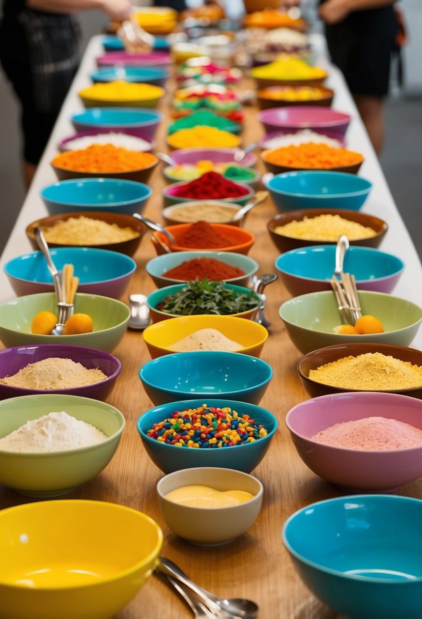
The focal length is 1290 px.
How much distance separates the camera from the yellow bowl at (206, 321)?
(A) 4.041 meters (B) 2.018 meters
(B)
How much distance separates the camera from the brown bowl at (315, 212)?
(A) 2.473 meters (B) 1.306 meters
(A)
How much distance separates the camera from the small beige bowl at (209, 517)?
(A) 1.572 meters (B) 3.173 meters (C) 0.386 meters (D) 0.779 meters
(A)
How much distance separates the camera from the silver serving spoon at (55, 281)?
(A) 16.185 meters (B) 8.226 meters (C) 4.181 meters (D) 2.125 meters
(D)
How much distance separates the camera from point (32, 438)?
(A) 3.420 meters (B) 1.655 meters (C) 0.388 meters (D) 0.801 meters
(B)
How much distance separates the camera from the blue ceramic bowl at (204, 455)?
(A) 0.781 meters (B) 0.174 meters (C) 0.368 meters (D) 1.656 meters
(D)
